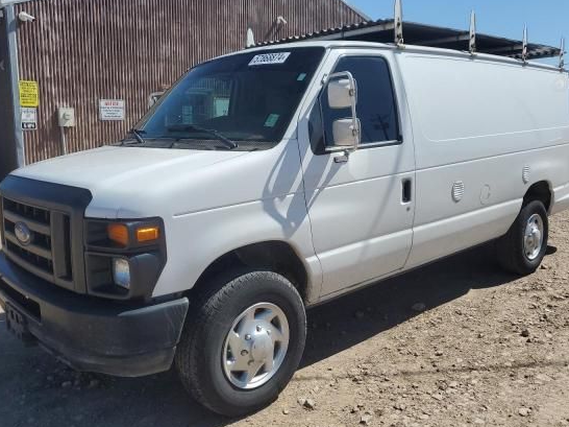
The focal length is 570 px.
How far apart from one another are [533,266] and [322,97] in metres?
3.65

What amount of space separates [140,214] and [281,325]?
122 cm

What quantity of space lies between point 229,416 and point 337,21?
19141 millimetres

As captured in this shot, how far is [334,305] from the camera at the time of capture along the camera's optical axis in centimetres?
534

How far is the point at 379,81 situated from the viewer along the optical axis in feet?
13.7

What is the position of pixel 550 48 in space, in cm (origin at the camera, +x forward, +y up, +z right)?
(662, 193, 312)

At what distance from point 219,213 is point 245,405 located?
1180 mm

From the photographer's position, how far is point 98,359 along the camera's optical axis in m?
2.95

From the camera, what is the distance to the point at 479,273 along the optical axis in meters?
6.26

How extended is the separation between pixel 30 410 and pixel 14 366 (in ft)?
2.23

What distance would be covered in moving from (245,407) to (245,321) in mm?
524

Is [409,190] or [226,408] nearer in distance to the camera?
[226,408]

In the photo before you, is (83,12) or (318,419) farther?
(83,12)

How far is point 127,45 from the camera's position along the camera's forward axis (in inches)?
600

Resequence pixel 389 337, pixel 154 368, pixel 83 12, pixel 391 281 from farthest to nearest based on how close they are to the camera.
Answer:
pixel 83 12 → pixel 391 281 → pixel 389 337 → pixel 154 368

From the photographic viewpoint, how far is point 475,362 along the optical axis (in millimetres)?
4095

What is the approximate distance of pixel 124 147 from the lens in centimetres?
410

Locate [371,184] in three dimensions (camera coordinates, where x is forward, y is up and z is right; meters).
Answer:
(3.95, 0.20, 0.61)

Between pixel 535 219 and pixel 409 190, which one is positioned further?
pixel 535 219

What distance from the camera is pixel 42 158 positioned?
14059 mm

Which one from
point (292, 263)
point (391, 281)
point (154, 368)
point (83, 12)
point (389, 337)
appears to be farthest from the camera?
point (83, 12)

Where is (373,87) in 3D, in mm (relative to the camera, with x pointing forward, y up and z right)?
(4139, 921, 651)

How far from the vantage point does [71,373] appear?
4.03 metres
